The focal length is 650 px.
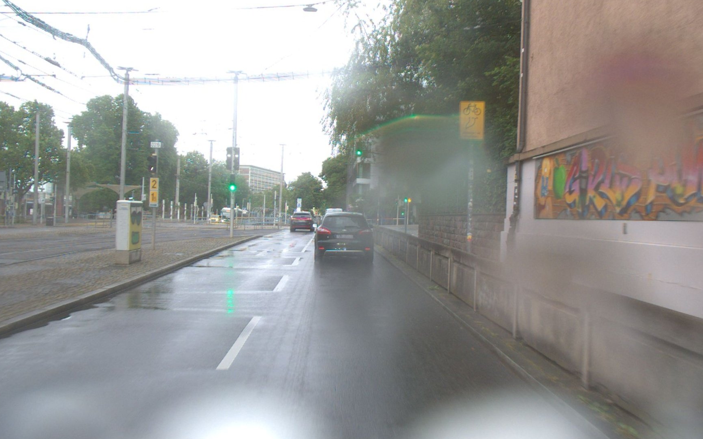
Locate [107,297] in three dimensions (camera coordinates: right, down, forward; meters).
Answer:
(-4.26, 1.31, 11.47)

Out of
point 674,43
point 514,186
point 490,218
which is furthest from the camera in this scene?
point 490,218

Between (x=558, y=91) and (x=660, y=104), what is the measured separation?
13.2 feet

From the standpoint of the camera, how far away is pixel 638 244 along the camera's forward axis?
352 inches

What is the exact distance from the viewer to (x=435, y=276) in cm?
1361

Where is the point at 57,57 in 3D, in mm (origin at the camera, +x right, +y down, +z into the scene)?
(-9734, -5105, 21540)

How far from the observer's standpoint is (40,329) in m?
8.56

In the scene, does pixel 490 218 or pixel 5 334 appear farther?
pixel 490 218

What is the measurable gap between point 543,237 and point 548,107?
8.31 ft

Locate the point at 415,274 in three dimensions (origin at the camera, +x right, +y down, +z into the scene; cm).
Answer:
(154, 125, 1574)

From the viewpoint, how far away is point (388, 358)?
7057 mm

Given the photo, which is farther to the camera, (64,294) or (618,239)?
(64,294)

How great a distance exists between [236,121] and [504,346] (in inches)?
1744

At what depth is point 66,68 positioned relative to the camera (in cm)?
1927

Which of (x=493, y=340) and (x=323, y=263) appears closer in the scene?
(x=493, y=340)

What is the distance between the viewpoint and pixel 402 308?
1063 cm

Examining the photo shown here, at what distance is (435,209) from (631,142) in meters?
20.1

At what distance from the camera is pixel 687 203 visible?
7803 millimetres

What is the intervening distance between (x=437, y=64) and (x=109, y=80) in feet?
35.5

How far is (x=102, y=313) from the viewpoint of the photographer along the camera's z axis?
9849mm

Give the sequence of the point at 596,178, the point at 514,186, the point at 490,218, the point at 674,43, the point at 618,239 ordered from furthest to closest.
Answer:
the point at 490,218 → the point at 514,186 → the point at 596,178 → the point at 618,239 → the point at 674,43

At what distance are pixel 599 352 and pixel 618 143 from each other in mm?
5235

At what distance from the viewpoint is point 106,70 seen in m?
23.6
